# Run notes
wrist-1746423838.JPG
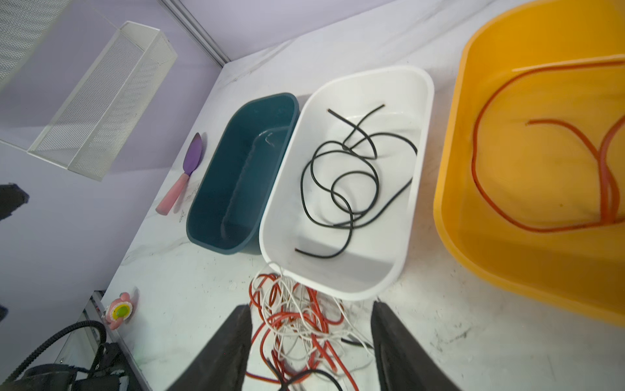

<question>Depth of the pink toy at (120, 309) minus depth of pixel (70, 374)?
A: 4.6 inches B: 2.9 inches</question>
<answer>A</answer>
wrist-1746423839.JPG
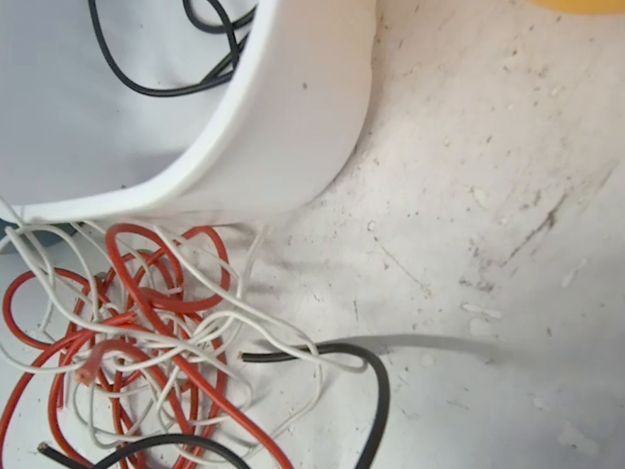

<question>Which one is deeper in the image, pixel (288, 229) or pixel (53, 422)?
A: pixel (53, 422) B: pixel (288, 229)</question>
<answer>A</answer>
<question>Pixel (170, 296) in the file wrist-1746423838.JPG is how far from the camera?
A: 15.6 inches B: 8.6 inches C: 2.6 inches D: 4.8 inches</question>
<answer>A</answer>
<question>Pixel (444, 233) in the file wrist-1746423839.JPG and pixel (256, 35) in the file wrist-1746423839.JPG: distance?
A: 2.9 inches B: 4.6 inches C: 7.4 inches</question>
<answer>A</answer>
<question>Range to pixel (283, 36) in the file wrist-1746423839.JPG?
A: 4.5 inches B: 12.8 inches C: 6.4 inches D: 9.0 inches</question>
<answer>A</answer>
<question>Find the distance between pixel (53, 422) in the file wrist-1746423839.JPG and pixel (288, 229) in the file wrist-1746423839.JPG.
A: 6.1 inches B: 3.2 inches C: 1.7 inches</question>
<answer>A</answer>
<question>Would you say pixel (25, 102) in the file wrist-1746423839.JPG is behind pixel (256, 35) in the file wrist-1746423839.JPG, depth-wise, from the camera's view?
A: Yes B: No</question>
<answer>A</answer>
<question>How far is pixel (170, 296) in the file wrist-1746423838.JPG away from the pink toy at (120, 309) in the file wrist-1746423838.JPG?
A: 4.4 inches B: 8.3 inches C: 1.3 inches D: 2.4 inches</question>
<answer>A</answer>
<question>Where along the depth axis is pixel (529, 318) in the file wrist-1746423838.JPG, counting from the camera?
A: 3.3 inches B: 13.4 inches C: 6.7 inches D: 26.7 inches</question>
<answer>C</answer>
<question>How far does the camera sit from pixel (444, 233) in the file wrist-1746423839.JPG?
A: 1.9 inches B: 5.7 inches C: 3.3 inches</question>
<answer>B</answer>
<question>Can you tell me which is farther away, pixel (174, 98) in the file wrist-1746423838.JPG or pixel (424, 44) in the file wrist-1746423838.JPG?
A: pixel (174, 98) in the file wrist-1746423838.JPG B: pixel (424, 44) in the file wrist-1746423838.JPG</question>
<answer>A</answer>
